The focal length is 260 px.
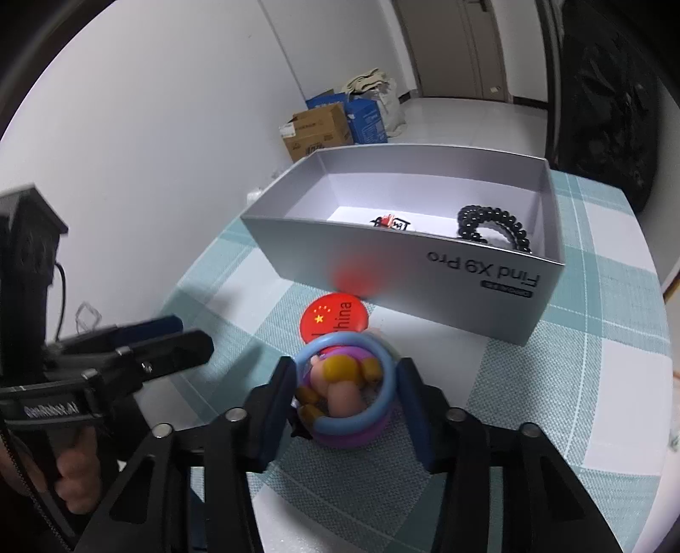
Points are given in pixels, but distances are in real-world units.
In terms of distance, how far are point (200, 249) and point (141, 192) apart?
0.353 meters

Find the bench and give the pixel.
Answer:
(565,383)

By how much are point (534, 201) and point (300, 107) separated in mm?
1318

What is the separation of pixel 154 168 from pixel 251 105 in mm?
493

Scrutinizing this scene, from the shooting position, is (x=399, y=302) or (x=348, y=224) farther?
(x=399, y=302)

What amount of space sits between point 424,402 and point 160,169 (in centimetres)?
102.4

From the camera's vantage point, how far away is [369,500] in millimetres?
93

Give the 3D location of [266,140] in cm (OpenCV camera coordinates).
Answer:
(-36.0, -69.2, 98.2)

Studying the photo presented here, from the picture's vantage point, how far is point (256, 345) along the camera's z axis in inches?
6.62

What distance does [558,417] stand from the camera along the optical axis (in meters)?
0.085

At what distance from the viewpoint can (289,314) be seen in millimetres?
177

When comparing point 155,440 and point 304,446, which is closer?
point 155,440

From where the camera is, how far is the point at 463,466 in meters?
0.051

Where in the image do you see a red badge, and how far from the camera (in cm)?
(334, 319), 15.5 cm

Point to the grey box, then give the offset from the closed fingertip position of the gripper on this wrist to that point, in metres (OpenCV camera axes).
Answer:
(425, 272), offset (0.034, -0.047, -0.017)

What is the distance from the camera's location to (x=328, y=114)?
2.813 feet

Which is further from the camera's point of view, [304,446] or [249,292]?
[249,292]

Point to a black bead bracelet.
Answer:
(498, 223)

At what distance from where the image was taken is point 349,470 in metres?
0.105

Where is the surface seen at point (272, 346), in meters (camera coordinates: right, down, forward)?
(-0.049, 0.033, 0.164)

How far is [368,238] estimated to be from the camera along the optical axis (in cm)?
11.4
